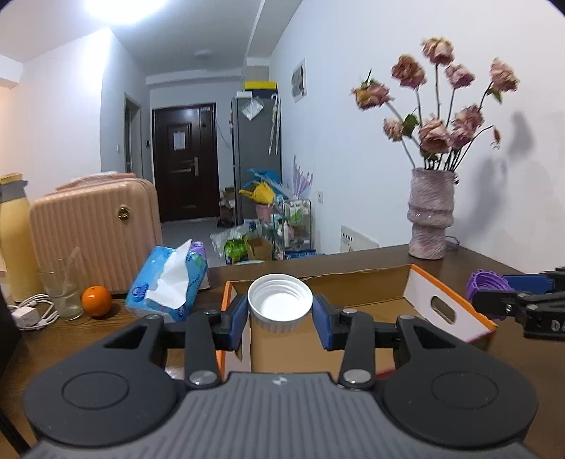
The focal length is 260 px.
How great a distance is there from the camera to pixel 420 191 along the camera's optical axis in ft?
1.991

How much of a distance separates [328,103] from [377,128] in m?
0.632

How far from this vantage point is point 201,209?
15.411 ft

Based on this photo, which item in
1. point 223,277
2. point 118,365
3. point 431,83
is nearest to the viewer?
point 118,365

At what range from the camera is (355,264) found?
64.3cm

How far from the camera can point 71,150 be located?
77.72 inches

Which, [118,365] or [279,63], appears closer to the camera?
[118,365]

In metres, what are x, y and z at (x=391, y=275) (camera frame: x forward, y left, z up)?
(0.443, -0.198, -0.073)

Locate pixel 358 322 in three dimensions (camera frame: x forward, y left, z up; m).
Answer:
(0.094, -0.030, -0.033)

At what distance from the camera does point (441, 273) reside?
0.554 m

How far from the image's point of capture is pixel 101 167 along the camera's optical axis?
84.62 inches

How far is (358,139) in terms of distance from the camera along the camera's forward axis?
1.382m

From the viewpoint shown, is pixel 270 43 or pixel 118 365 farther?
pixel 270 43

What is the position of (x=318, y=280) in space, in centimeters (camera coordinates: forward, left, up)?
(42.8, -6.1, -7.4)

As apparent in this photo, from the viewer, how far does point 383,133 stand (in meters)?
1.136

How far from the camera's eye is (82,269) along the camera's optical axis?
426mm

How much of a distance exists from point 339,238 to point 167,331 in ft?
5.586

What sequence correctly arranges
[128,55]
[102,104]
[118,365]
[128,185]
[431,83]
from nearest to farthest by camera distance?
[118,365] < [128,185] < [431,83] < [102,104] < [128,55]

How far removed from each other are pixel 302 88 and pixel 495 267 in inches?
81.11

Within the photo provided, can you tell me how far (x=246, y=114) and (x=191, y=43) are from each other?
1430 mm

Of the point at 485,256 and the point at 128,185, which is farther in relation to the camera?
the point at 485,256

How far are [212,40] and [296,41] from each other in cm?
145.4

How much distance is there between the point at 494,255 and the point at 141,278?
89.8 centimetres
